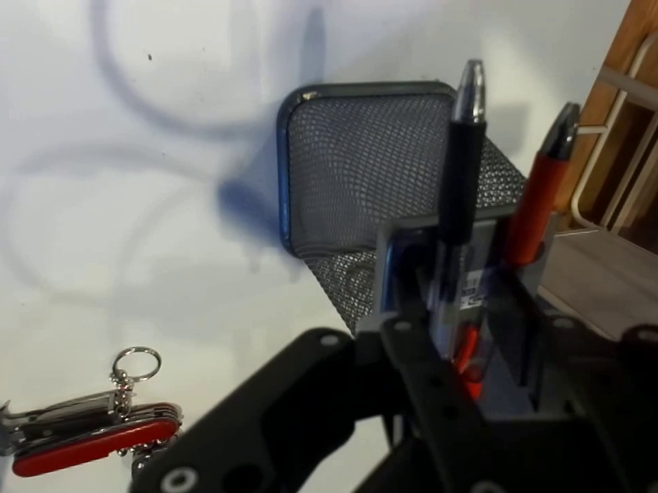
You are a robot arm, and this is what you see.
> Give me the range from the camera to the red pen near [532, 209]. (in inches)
6.1
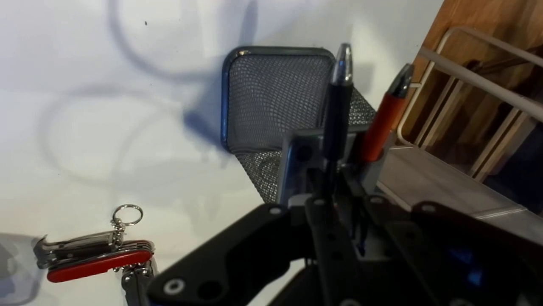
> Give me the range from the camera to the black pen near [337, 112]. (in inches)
5.7
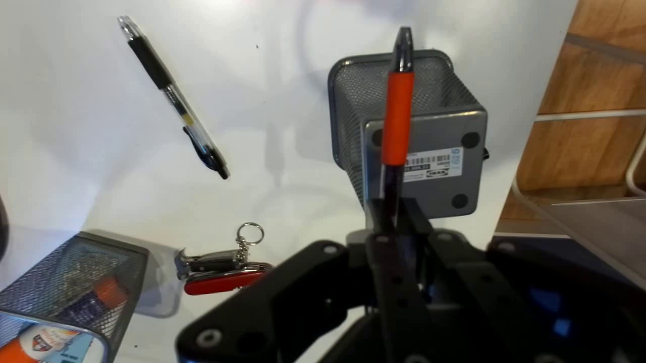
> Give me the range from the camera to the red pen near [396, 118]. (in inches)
5.8
